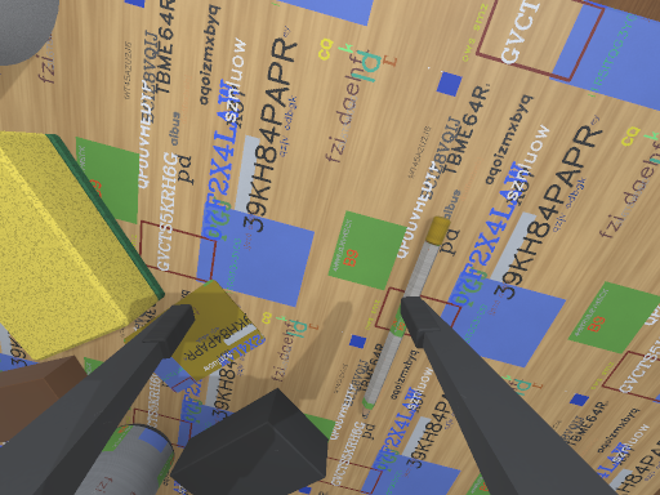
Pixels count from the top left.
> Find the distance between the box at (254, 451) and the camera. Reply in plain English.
Around 181 mm.
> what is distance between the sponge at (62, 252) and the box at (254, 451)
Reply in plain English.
It's about 158 mm.
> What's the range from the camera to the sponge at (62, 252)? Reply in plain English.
Approximately 136 mm.
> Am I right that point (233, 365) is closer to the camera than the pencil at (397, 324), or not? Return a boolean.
false
